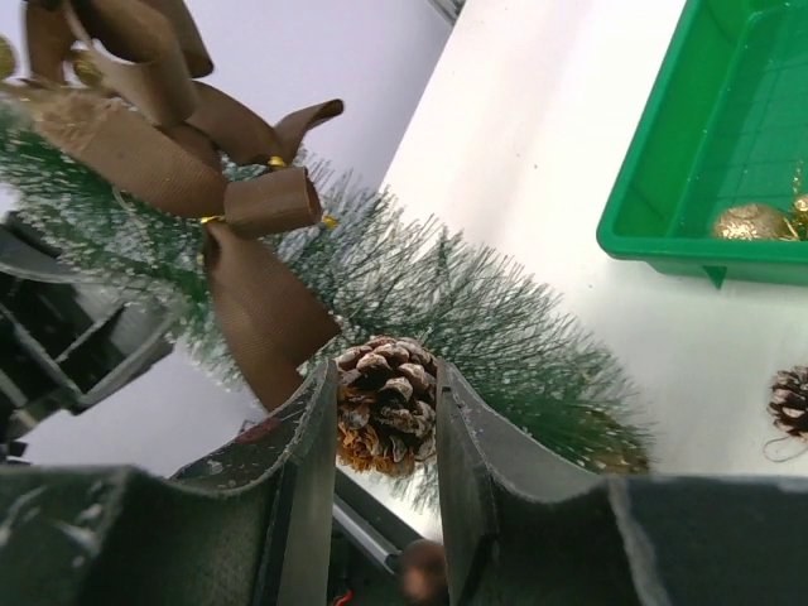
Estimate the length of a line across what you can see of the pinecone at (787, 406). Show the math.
Actual span ~ 3.0 cm
Edge pixels: (787, 371), (787, 433)
Apparent span = 433 - 371 = 62 px
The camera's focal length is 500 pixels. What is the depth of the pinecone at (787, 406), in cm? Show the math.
Distance from the camera = focal length * actual span / apparent span = 500 * 3.0 / 62 = 24.2 cm
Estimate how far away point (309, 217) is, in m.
0.145
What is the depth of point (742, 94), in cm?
35.1
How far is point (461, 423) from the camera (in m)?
0.096
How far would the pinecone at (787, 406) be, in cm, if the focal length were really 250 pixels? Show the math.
Distance from the camera = focal length * actual span / apparent span = 250 * 3.0 / 62 = 12.1 cm
